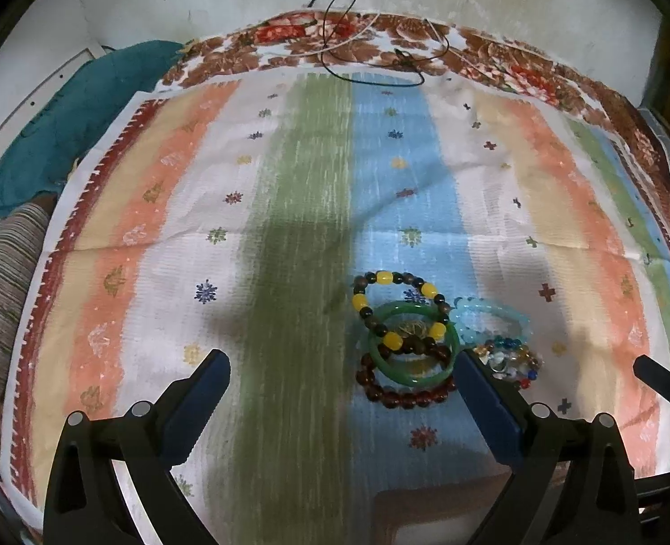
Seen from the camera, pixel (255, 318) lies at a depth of 0.216 m.
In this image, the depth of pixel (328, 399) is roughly 0.185 m.
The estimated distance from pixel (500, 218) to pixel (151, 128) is 0.582 m.
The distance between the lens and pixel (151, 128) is 0.383 m.
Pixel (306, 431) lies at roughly 0.173 m from the camera.
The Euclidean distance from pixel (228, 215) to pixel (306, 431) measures 0.217 m.
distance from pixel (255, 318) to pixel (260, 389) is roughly 0.058 m
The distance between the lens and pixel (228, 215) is 0.268 m.
